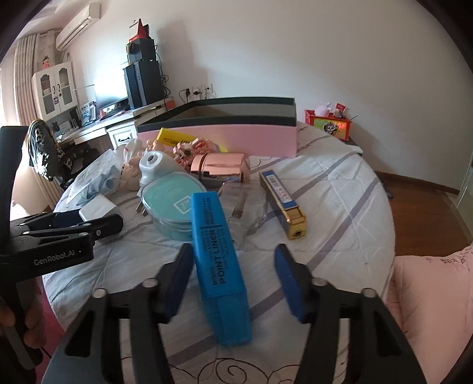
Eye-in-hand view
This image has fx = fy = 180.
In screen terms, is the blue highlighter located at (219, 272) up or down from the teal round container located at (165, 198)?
down

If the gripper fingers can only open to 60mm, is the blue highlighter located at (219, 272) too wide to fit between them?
no

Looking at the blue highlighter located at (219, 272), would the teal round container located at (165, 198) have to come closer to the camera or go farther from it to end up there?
closer

